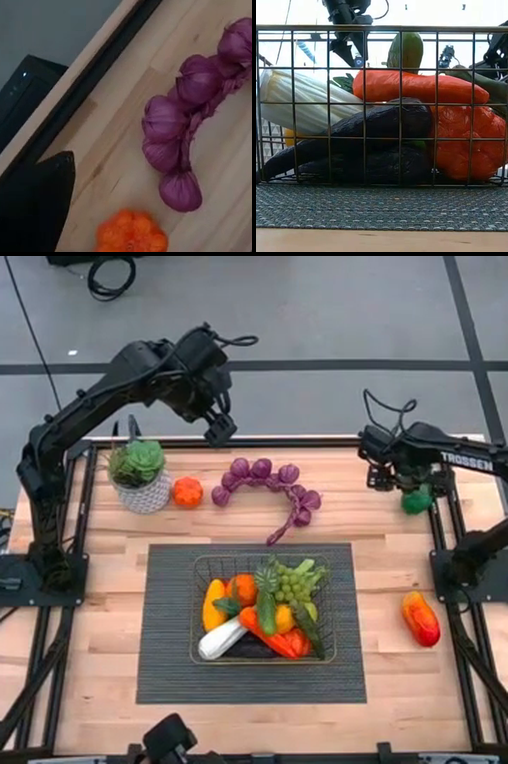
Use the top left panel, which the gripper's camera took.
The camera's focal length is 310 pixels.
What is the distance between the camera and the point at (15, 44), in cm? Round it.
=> about 131cm
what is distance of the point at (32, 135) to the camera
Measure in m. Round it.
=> about 0.38m
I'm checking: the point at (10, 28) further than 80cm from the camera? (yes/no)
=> yes
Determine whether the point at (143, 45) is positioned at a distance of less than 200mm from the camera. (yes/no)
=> no
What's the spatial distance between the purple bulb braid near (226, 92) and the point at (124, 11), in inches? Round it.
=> about 7in
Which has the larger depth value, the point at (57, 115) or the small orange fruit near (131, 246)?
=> the point at (57, 115)
